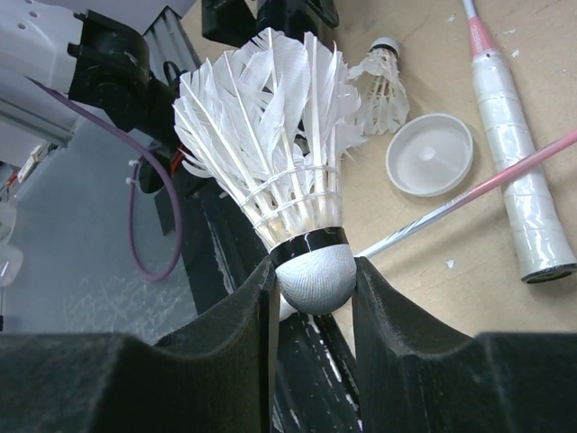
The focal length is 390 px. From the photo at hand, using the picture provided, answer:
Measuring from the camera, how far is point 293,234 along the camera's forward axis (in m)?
0.121

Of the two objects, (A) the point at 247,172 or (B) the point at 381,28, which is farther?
(B) the point at 381,28

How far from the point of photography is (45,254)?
65.0cm

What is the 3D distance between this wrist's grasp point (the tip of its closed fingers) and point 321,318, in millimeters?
172

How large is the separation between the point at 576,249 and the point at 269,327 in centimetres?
21.4

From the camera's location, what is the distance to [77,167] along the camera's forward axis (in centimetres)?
68.2

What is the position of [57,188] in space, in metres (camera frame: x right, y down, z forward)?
(-0.397, -0.047, 0.707)

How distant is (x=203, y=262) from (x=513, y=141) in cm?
30.1

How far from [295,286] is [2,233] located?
82.5 cm

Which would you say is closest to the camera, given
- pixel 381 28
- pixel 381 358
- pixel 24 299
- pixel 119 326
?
pixel 381 358

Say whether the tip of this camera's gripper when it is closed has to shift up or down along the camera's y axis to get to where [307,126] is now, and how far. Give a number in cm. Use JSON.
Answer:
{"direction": "up", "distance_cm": 4.5}

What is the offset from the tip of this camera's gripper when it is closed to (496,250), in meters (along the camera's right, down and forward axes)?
(0.125, 0.004, 0.095)

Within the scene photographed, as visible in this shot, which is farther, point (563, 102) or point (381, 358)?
point (563, 102)

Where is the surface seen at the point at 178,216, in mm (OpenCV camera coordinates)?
(-120, 1, 441)

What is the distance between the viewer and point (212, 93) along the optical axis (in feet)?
0.391

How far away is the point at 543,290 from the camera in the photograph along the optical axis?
8.69 inches

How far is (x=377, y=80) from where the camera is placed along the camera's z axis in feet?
0.997

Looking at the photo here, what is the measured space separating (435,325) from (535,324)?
184mm

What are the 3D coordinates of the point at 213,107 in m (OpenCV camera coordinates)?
(-0.022, -0.033, 0.120)

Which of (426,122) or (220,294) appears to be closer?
(426,122)

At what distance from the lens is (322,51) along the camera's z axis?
4.73 inches

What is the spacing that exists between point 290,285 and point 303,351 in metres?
0.206

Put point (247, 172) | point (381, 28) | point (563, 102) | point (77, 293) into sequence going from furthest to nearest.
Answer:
point (77, 293) → point (381, 28) → point (563, 102) → point (247, 172)

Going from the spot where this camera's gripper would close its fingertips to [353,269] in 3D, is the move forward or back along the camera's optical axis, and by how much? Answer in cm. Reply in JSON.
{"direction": "back", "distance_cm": 2.6}

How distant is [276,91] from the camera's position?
4.56 inches

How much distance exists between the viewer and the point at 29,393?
0.032 m
